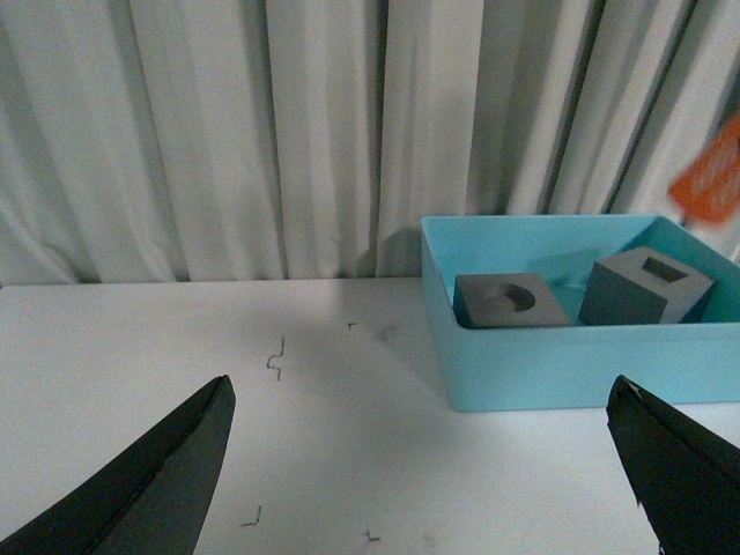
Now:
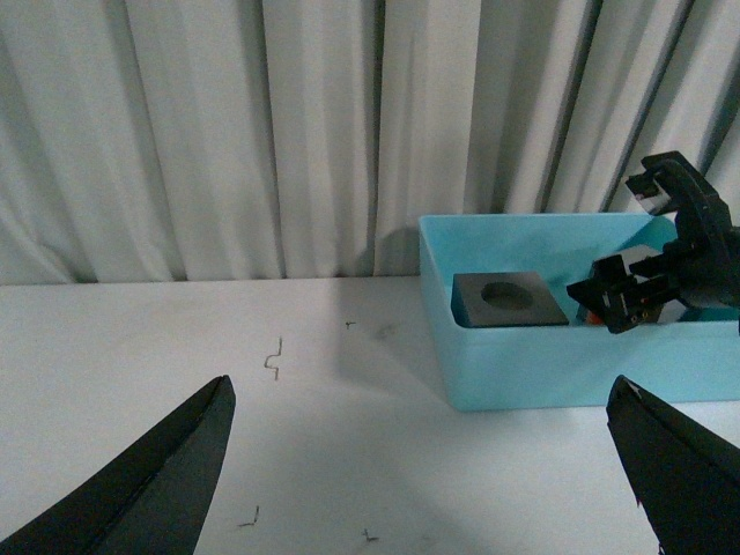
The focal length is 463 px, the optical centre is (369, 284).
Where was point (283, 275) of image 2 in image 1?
[285, 276]
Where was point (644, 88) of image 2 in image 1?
[646, 90]
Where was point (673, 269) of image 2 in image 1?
moved
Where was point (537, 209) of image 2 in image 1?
[539, 211]
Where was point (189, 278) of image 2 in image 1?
[191, 278]
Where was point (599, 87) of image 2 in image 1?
[601, 89]
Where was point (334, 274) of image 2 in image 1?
[336, 275]
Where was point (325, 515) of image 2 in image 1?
[327, 515]
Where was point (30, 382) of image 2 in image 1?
[32, 381]
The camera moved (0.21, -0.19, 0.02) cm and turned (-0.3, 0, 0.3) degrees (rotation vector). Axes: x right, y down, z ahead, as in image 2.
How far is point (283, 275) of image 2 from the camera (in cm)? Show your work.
Same point in image 1: (285, 276)
Lens distortion: small
With the camera's turn undone = (285, 276) rotated by (0.3, 0, -0.3) degrees = (285, 274)
Disparity in x = 285 - 283 = 2 px, too small to triangulate
Depth by eye ~ 64.2 cm
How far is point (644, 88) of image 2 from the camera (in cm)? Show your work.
Same point in image 1: (646, 90)
Lens distortion: small
With the camera's turn undone = (646, 90) rotated by (0.3, 0, -0.3) degrees = (646, 86)
Disparity in x = 646 - 644 = 2 px, too small to triangulate
Depth by eye ~ 51.5 cm
